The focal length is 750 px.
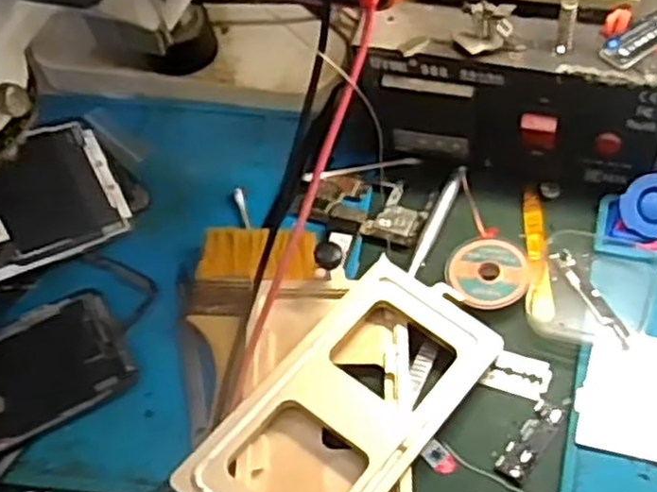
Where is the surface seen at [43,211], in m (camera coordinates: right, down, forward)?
(-0.146, -0.015, 0.441)

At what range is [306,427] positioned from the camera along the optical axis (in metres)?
0.364

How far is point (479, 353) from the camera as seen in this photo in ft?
1.194

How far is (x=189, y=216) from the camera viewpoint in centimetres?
46.3

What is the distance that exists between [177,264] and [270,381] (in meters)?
0.109

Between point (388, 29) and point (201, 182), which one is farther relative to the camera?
point (201, 182)

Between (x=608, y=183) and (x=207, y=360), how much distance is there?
0.788 ft

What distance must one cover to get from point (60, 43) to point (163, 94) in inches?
2.84

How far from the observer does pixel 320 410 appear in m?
0.356

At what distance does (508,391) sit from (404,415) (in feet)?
0.189

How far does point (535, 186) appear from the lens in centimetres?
43.1

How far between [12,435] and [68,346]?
51 mm

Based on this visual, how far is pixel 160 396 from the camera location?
0.393 m

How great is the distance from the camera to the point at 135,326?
0.415m

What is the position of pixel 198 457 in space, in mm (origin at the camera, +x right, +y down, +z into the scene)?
(-56, 96, 342)

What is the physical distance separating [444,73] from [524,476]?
0.677 ft

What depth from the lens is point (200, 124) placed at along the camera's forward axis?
0.502 meters

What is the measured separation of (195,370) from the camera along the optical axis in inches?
15.61

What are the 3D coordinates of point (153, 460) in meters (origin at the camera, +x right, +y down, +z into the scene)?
(-0.083, 0.105, 0.374)
